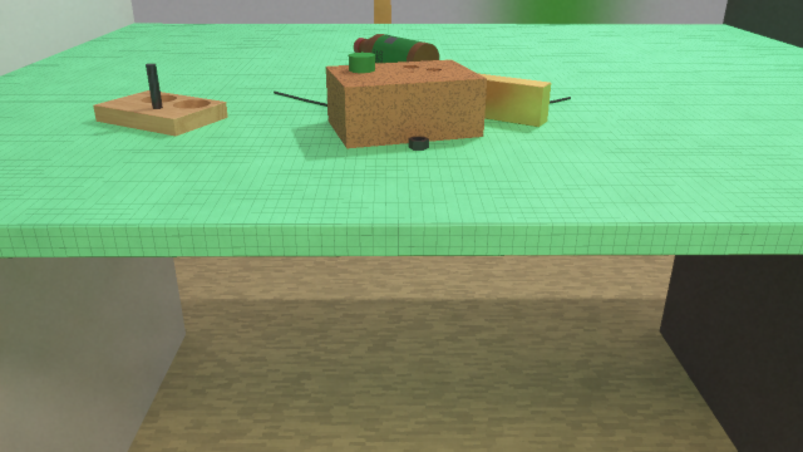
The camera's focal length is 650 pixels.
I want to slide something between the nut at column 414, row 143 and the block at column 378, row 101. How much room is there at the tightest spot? 7 mm
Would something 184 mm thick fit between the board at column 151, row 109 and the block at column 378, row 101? no
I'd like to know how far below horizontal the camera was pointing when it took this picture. 25°
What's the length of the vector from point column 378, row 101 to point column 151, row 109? 277 mm
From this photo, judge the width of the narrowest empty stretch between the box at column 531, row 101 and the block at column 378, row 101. 7 mm
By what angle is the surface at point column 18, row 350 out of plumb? 0°
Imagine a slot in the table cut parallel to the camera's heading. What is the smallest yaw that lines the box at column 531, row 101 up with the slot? 59°
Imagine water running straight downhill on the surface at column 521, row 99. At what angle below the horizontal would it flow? 90°
